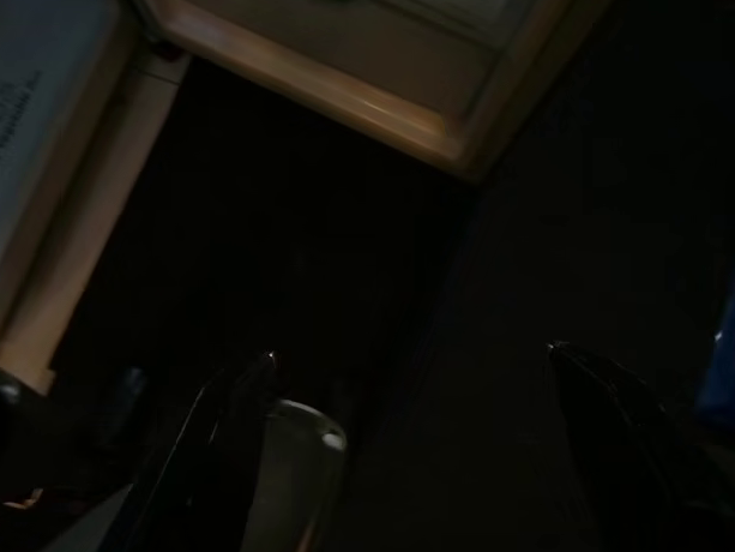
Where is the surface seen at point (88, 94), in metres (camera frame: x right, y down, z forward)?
(-0.402, -0.262, 0.694)

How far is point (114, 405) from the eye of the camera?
671 mm

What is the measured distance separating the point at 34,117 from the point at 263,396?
0.699 metres

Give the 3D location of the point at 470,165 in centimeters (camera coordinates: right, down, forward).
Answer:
(13.6, -14.7, 64.0)

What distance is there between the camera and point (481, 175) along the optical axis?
2.173 feet

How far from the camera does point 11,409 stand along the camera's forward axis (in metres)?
0.408

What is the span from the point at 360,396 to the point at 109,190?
0.486 m

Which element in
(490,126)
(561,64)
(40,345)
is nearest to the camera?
(561,64)

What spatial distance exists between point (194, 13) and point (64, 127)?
24.0 centimetres

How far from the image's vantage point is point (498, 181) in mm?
730

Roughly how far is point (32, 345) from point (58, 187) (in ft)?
0.742

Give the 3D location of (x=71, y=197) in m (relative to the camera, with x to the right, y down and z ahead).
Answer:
(-0.445, -0.118, 0.727)

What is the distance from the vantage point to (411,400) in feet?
2.231

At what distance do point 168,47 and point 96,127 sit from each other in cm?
16.7

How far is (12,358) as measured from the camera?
0.686m

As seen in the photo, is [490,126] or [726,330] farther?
[726,330]

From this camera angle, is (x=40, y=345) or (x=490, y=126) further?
(x=40, y=345)

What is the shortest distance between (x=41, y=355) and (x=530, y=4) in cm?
74.0

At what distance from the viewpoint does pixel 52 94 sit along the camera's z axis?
635mm

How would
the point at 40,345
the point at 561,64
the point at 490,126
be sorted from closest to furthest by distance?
the point at 561,64
the point at 490,126
the point at 40,345

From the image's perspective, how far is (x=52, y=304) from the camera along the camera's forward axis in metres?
0.701

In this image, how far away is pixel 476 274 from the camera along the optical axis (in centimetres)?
70.9
